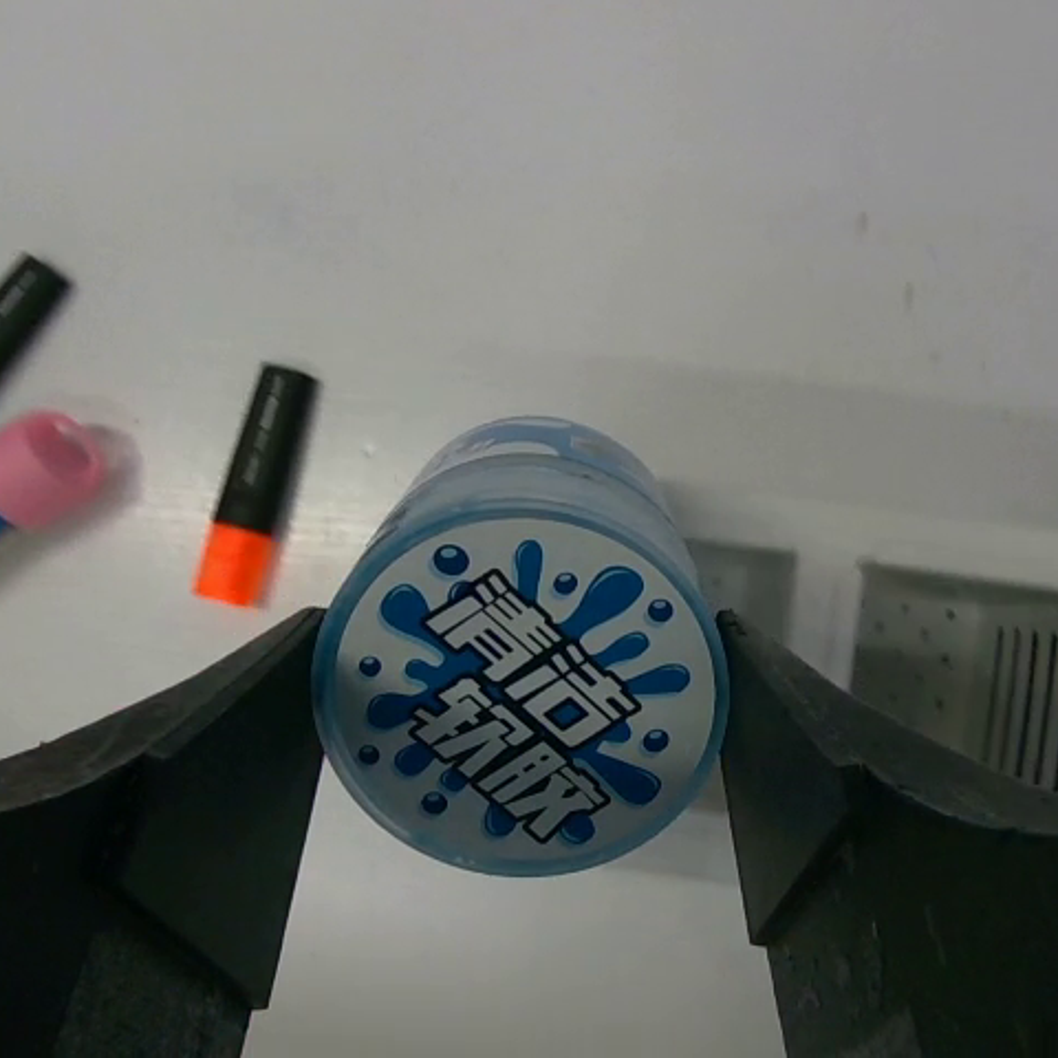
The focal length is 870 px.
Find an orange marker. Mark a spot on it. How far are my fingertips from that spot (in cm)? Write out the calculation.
Where the fingertips would meet: at (521, 634), depth: about 14.9 cm
Orange marker: at (234, 574), depth: about 36.3 cm
Ahead = object depth - fingertip depth = 36.3 - 14.9 = 21.4 cm
Right of the fingertips: about -12.9 cm
Down from the fingertips: about 0.3 cm
Straight-line distance = sqrt(ahead^2 + right^2 + down^2) = sqrt(21.4^2 + (-12.9)^2 + 0.3^2) = 25.0 cm
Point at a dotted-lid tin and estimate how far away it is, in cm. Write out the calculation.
Position in the image: (523, 666)
Edges: (320, 729), (695, 585)
Size in pixels = sqrt((695 - 320)^2 + (729 - 585)^2) = 402 px
True size: about 6.0 cm
Depth = focal length * true size / size in pixels = 870 * 6.0 / 402 = 13.0 cm
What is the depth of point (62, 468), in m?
0.355
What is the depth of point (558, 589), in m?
0.123
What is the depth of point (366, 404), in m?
0.379
